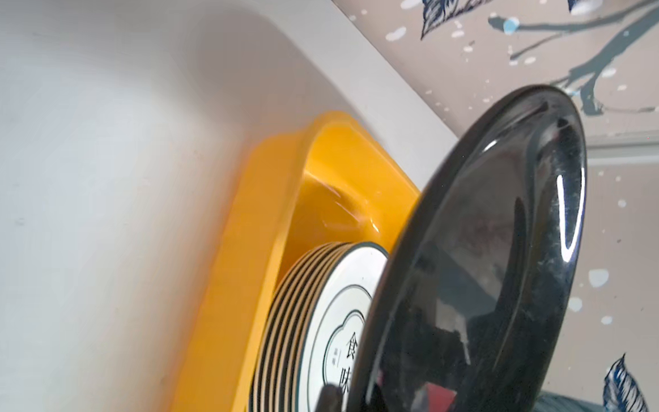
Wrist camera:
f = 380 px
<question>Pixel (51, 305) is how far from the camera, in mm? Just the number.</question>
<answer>191</answer>
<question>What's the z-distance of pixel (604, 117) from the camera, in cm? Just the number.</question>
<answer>61.6</answer>
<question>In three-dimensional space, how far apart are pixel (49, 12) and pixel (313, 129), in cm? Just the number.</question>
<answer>14.0</answer>
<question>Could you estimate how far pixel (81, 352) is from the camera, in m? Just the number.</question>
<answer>0.202</answer>
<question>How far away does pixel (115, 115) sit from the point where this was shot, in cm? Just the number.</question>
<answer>21.1</answer>
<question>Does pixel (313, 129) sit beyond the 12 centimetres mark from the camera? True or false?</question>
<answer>true</answer>
